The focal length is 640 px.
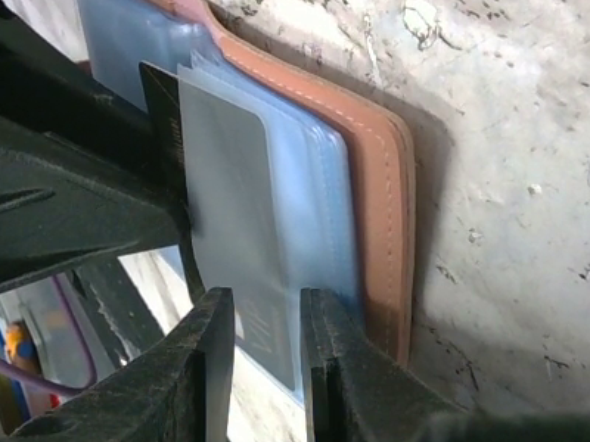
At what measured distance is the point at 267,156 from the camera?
0.451 ft

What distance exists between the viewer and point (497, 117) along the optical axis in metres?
0.10

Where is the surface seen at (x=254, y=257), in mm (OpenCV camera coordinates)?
(-10, 9, 163)

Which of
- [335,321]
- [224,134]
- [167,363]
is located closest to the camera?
[167,363]

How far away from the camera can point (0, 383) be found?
217.0cm

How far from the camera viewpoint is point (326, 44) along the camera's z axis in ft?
0.43

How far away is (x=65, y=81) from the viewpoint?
0.593ft

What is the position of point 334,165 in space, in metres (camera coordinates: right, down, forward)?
(0.007, -0.010, 0.121)

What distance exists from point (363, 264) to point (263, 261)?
1.44 inches

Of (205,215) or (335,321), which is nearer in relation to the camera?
(335,321)

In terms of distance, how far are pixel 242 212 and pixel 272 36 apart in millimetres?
43

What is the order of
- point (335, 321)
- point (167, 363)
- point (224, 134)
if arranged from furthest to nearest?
point (224, 134) → point (335, 321) → point (167, 363)

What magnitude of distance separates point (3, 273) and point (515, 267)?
146 millimetres

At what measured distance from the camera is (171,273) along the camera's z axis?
0.881ft

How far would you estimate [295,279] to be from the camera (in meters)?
0.15

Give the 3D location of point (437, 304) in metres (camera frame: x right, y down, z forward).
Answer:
(0.028, 0.016, 0.126)

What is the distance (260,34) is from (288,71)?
24mm

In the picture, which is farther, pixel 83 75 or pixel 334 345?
pixel 83 75

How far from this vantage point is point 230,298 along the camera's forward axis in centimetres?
14.4

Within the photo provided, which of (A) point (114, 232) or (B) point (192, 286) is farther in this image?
(B) point (192, 286)

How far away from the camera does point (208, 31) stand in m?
0.16

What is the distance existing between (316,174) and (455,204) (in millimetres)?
28

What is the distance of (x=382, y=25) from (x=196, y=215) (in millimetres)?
83
